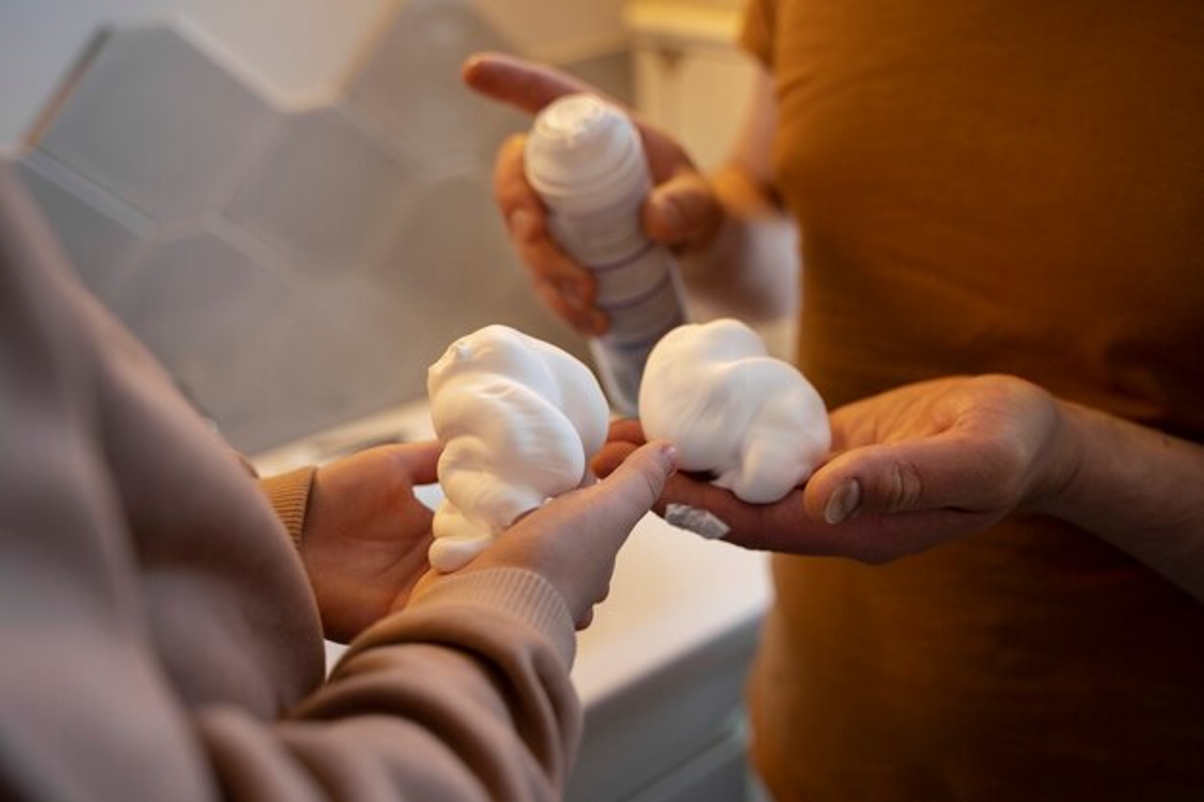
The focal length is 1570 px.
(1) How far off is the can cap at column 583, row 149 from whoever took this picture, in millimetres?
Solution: 790
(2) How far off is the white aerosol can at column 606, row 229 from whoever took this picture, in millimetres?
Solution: 811
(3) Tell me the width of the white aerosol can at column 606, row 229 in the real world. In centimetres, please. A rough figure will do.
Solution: 4
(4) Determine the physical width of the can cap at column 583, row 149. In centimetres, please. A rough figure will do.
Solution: 5
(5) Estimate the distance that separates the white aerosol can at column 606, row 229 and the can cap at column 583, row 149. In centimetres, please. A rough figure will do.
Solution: 5
